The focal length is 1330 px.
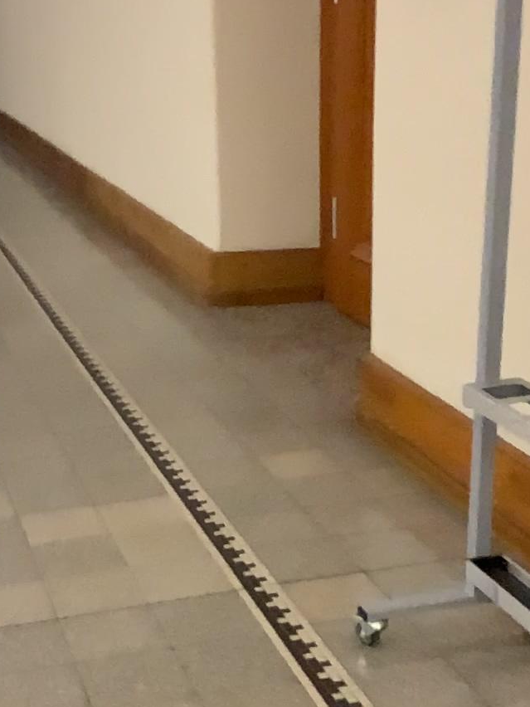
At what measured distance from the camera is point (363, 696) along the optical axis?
8.00 feet

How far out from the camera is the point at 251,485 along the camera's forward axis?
3.46m

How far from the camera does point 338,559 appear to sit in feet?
9.87

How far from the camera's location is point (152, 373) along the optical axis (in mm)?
4392

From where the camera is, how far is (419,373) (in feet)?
12.1

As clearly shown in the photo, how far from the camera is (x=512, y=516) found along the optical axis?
9.43 feet

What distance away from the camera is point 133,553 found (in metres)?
3.05

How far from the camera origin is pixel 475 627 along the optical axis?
269 cm

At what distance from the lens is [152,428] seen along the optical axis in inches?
153
